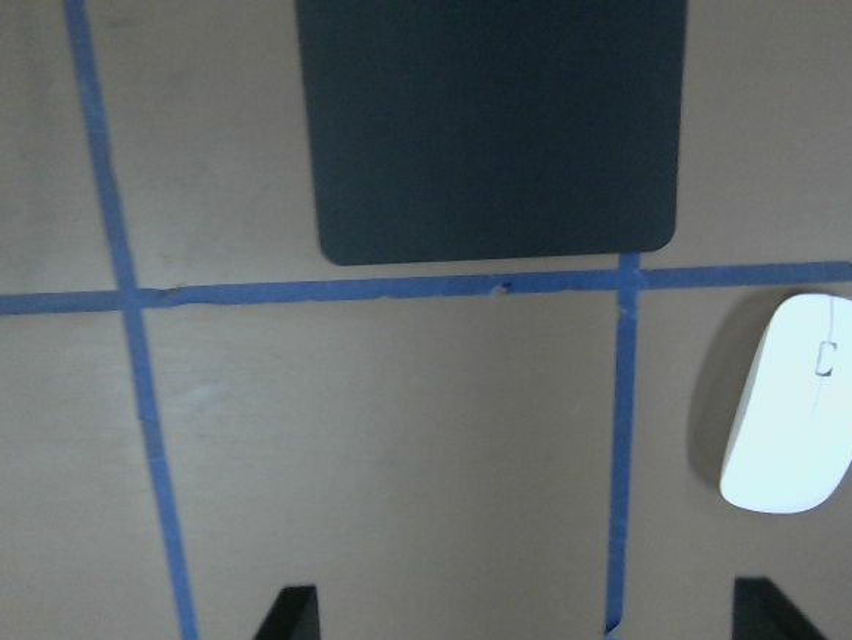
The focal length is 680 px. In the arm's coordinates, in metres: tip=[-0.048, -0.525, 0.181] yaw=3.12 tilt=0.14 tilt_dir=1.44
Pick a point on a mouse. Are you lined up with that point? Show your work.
Mouse: pixel (805, 409)
Spot straight below the gripper: (500, 378)
Offset right in the picture ≈ 0.139 m
Offset up in the picture ≈ -0.011 m
Picture right, in the arm's axes = (cos(yaw), sin(yaw)) = (cos(3.12), sin(3.12)) = (-1.000, 0.022)
Picture up, in the arm's axes = (-sin(yaw), cos(yaw)) = (-0.022, -1.000)
Move = offset right · picture right + offset up · picture up = 0.139 · (-1.000, 0.022) + (-0.011) · (-0.022, -1.000) = (-0.139, 0.014) m
New position = tip + move = (-0.048, -0.525) + (-0.139, 0.014) = (-0.187, -0.511) m
Distance to move = √((-0.139)² + 0.014²) = 0.140 m
Lined up (within 0.02 m)? 0.140 ≥ 0.02, so no
